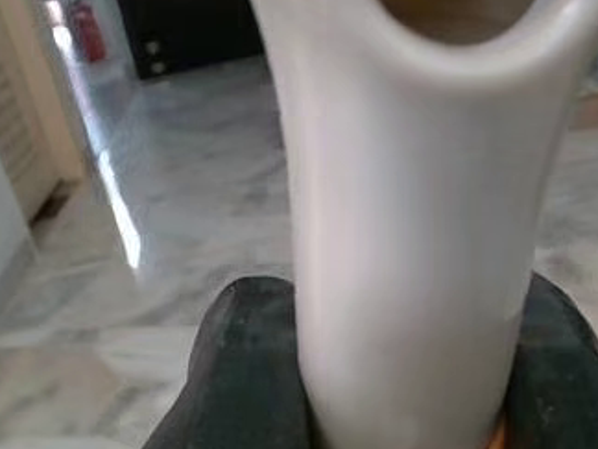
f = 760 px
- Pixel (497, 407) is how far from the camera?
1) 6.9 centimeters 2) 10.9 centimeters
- 1
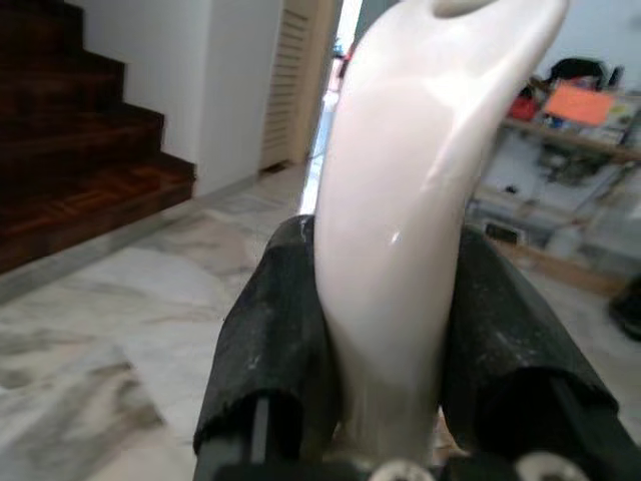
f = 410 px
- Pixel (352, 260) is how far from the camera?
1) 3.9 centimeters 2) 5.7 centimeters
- 2
